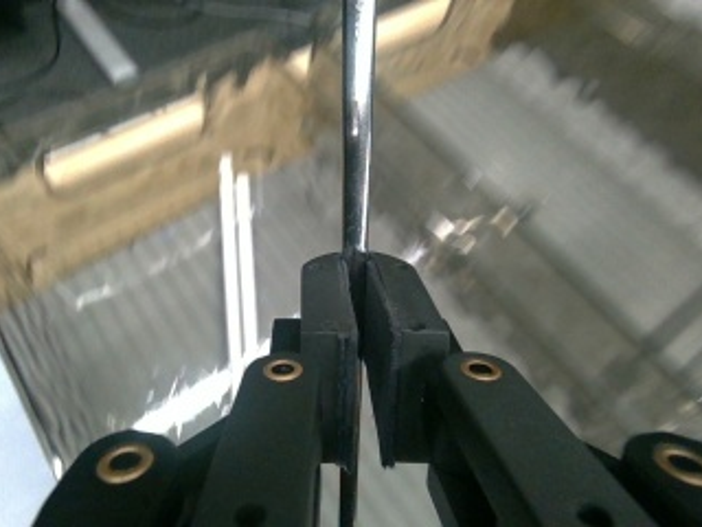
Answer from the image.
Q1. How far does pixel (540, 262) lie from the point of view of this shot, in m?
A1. 0.278

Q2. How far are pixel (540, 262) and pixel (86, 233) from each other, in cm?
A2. 25.0

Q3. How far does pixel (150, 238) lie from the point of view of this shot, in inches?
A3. 9.8

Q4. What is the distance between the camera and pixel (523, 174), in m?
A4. 0.306

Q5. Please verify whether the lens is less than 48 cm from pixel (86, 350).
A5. yes

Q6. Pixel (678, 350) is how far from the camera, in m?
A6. 0.265

